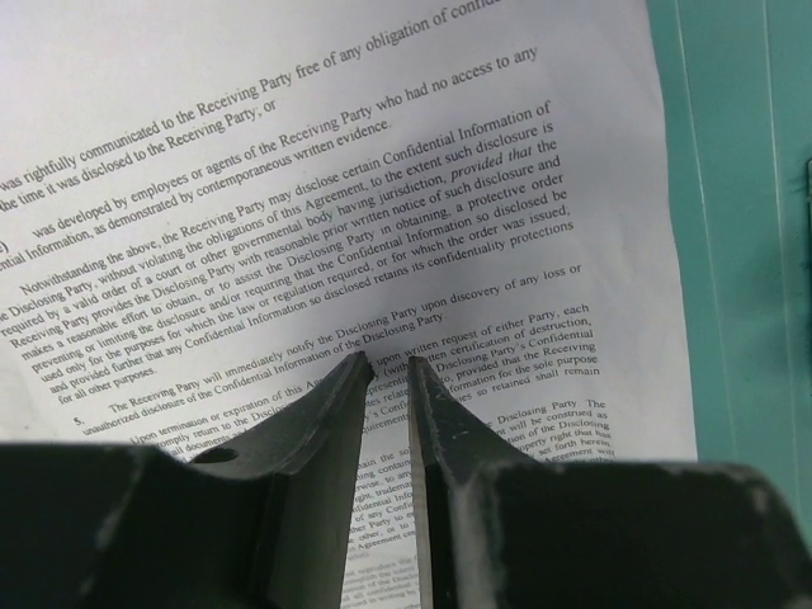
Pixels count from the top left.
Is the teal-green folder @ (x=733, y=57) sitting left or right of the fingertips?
With the gripper as reference, the teal-green folder @ (x=733, y=57) sits to the right.
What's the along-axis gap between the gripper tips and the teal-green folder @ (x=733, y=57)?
Only counting the approach direction, the teal-green folder @ (x=733, y=57) is forward of the fingertip plane by 47 mm.
